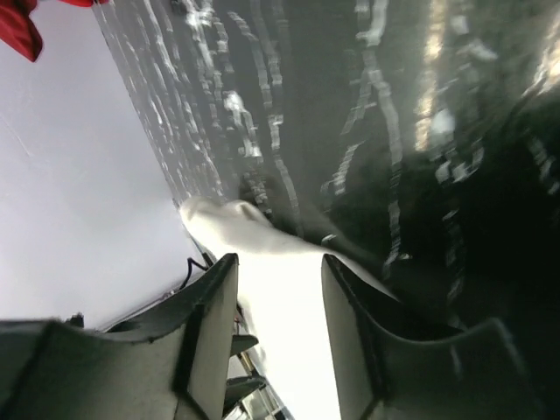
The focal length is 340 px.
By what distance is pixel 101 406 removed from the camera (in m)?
0.043

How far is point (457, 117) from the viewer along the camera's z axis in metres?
0.081

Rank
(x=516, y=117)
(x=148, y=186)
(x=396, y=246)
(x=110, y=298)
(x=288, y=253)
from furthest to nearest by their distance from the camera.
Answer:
(x=110, y=298) → (x=148, y=186) → (x=288, y=253) → (x=396, y=246) → (x=516, y=117)

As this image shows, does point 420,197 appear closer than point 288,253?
Yes

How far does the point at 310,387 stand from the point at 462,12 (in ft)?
0.823

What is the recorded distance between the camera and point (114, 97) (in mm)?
660

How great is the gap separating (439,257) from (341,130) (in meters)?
0.054

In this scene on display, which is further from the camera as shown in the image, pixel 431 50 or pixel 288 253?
pixel 288 253

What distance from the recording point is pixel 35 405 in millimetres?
32

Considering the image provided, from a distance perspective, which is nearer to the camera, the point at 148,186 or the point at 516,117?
the point at 516,117

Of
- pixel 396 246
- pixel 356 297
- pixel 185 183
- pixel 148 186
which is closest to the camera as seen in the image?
pixel 356 297

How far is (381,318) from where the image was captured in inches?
3.01

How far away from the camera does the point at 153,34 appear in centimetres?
28.7

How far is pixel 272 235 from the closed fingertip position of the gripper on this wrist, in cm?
6.0

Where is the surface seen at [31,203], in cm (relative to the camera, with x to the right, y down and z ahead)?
(-50.9, -2.1, 68.6)

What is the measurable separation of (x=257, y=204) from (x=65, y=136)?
0.587 m

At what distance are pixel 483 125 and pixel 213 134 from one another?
0.220m

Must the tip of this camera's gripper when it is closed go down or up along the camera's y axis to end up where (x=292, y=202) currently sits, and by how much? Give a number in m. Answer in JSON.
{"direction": "up", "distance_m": 0.026}

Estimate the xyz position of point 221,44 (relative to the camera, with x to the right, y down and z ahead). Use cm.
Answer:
(-3.2, -8.8, 17.7)

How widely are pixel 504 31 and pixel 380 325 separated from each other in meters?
0.062

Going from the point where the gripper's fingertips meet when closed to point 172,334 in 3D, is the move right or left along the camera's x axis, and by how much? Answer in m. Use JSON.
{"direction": "left", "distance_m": 0.019}

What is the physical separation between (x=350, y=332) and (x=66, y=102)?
2.365 feet

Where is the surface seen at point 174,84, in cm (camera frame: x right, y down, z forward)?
(-9.7, -11.5, 30.2)

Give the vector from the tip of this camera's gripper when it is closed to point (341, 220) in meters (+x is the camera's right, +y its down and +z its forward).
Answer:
(0.028, -0.017, 0.004)

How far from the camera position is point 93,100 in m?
0.644

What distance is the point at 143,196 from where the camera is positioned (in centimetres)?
81.2

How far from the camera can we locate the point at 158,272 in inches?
37.77
